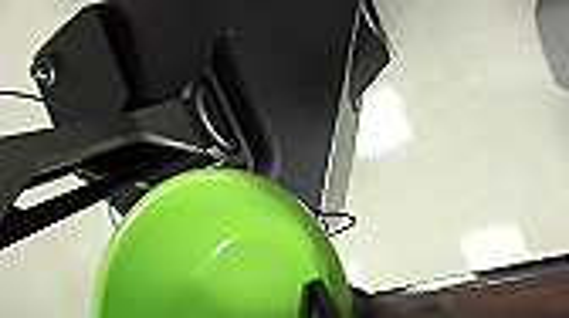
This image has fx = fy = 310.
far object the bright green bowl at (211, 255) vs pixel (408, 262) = pixel (408, 262)
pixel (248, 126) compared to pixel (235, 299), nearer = pixel (235, 299)
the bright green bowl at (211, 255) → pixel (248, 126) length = 29.2cm
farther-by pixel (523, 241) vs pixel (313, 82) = 26.2cm
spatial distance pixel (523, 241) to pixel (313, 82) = 64.5cm
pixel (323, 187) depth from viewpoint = 44.7cm
